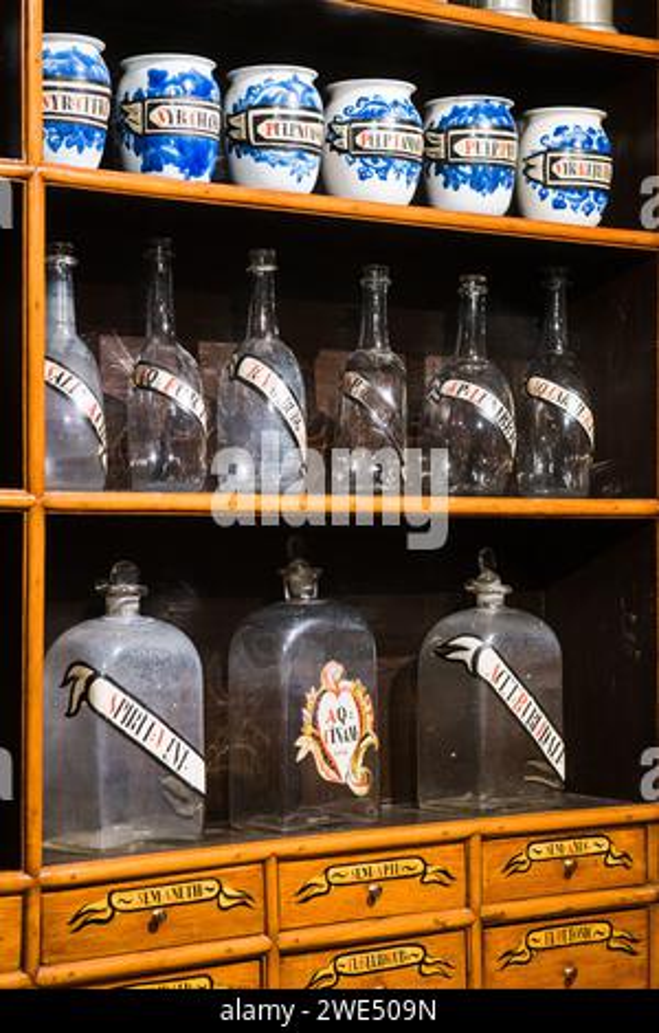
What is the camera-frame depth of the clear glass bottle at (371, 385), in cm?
225.8
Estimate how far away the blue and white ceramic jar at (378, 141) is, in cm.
214.8
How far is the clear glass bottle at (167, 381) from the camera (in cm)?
210.5
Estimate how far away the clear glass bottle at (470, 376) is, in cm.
229.7
